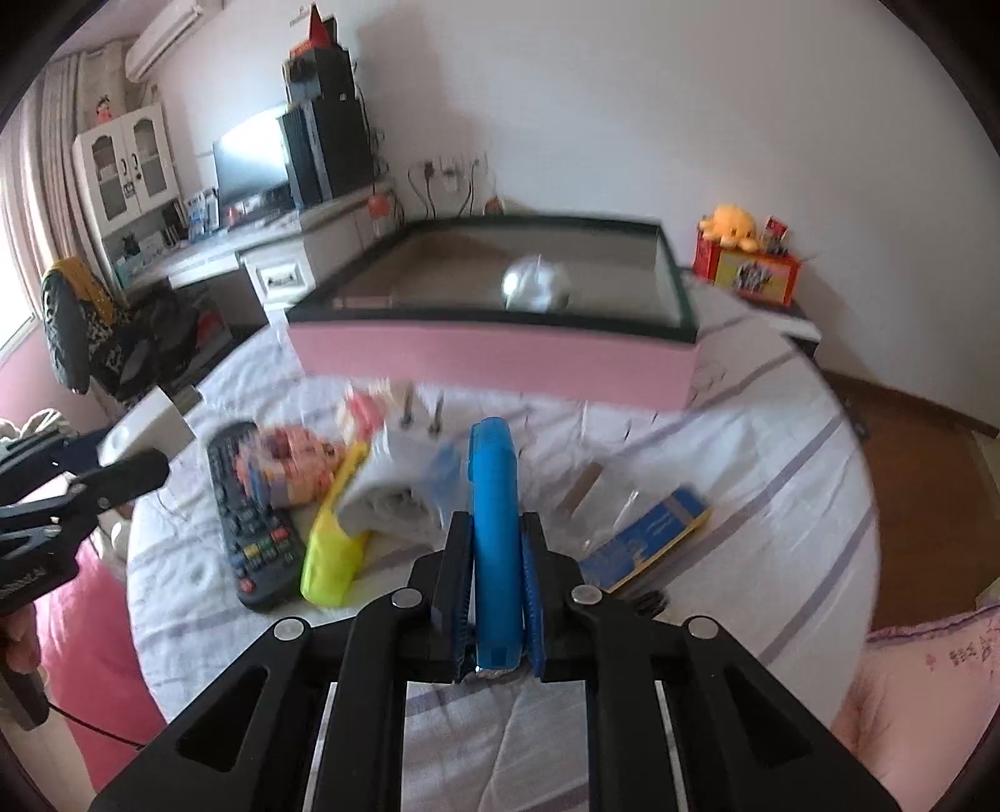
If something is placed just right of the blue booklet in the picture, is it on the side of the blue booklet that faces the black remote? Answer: no
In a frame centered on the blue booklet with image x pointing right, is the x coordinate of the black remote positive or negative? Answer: negative
